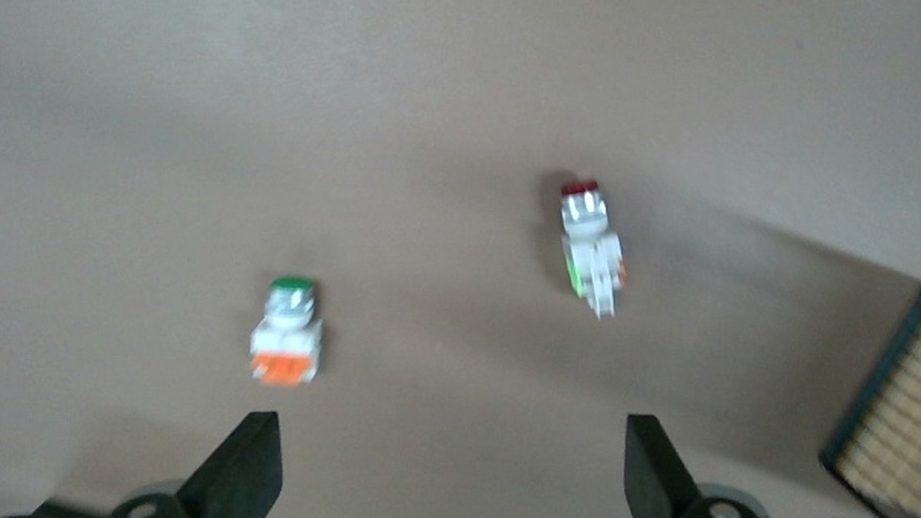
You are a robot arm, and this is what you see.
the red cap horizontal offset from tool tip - right by 61 mm
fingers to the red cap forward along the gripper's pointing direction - 217 mm
